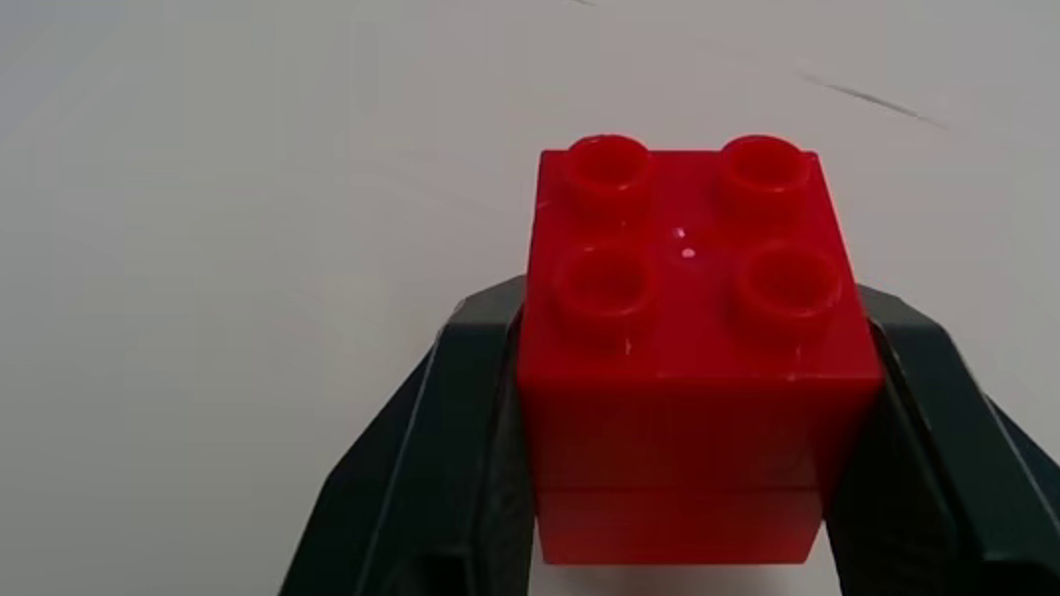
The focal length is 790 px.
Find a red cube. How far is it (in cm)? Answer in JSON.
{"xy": [700, 363], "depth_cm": 6.8}
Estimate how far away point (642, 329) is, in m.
0.069
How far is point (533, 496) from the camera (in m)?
0.079
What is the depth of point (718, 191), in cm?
8.1
